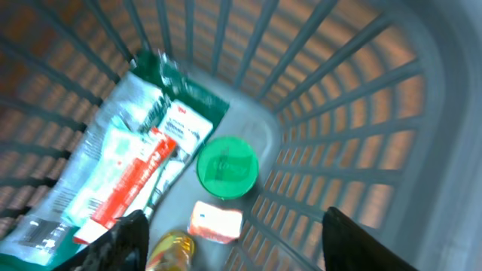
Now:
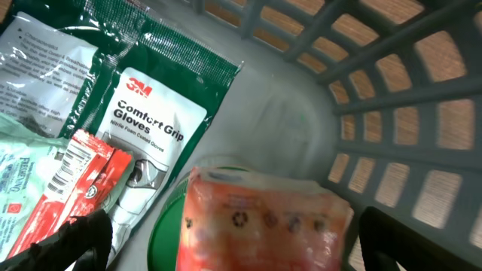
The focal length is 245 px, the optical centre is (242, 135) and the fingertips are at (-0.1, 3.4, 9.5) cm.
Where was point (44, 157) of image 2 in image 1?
[135, 141]
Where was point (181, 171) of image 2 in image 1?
[197, 155]
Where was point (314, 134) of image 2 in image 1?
[269, 141]
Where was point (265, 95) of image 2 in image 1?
[244, 119]
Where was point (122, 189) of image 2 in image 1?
[167, 160]
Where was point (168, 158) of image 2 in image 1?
[191, 147]
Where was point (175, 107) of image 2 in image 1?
[197, 121]
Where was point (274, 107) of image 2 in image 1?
[249, 126]
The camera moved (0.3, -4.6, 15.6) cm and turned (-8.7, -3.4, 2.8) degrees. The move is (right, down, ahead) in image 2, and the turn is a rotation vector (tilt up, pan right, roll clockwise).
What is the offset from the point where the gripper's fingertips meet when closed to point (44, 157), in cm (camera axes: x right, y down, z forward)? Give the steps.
In image 1: (135, 141)
Lens distortion: small
With the camera's turn undone = (135, 141) rotated by (8.7, 3.4, -2.8) degrees = (151, 109)
Disparity in x = 151 - 44 = 107 px
Pixels from centre = 151 - 242 = -91 px
Depth = (focal length · move right - pixels from centre · move ahead) / disparity = (245 · 0.3 - (-91) · 15.6) / 107 = (73.5 - (-1419.6)) / 107 = 1493.1 / 107 = 14.0 cm
Right of the camera ≈ -11.5 cm
Down from the camera ≈ 1.3 cm
From the fingertips = (right, down, depth) - fingertips = (-11.5, 1.3, 14.0) - (-0.1, 3.4, 9.5) = (-11.4, -2.1, 4.5) cm
Is that point where the fingertips would close? no
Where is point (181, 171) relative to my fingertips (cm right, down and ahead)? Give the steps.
In image 1: (197, 155)
Lens distortion: small
With the camera's turn undone = (197, 155) rotated by (8.7, 3.4, -2.8) degrees = (212, 120)
Disparity in y = 120 - 171 = -51 px
Pixels from centre = 120 - 135 = -15 px
Depth = (focal length · move down - pixels from centre · move ahead) / disparity = (245 · (-4.6) - (-15) · 15.6) / (-51) = (-1127 - (-234)) / (-51) = -893 / (-51) = 17.5 cm
Right of the camera = (x - centre x) · depth / focal length = (181 - 242) · 17.5 / 245 = -4.4 cm
Down from the camera = (y - centre y) · depth / focal length = (171 - 135) · 17.5 / 245 = 2.6 cm
From the fingertips = (right, down, depth) - fingertips = (-4.4, 2.6, 17.5) - (-0.1, 3.4, 9.5) = (-4.3, -0.8, 8.0) cm
Is that point where the fingertips would close? no
